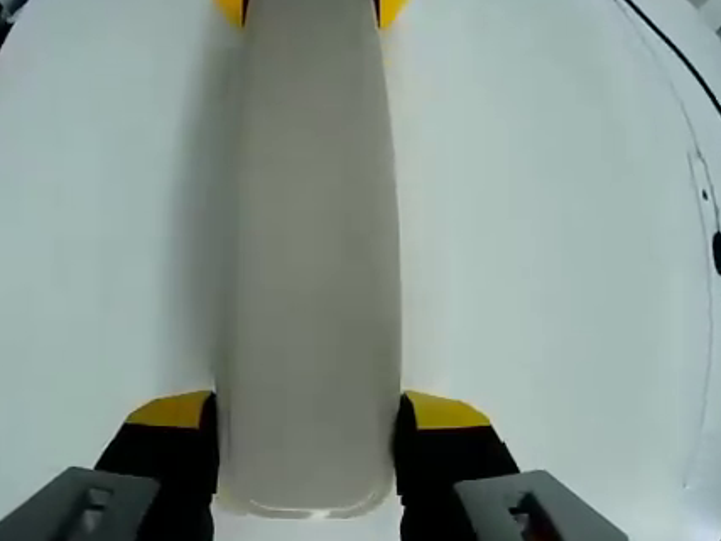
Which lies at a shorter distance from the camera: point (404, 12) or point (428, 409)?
point (428, 409)
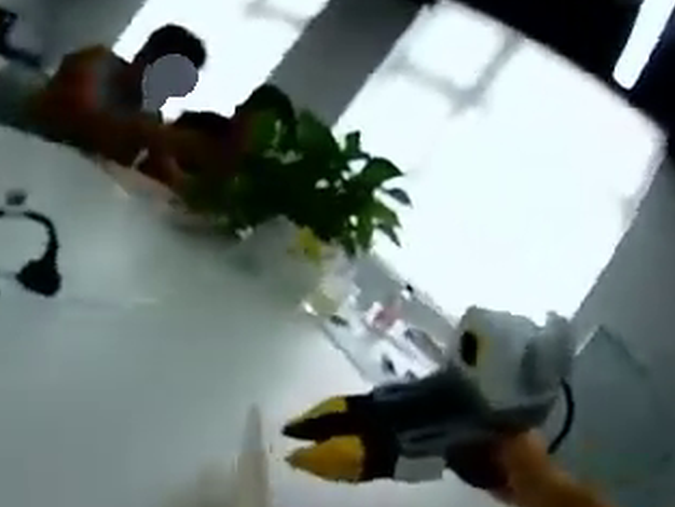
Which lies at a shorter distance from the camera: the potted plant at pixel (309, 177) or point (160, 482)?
point (160, 482)
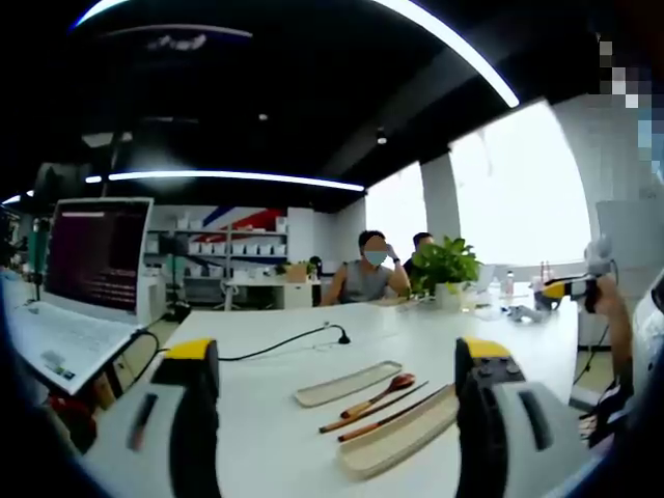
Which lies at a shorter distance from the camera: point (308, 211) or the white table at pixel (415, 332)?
the white table at pixel (415, 332)
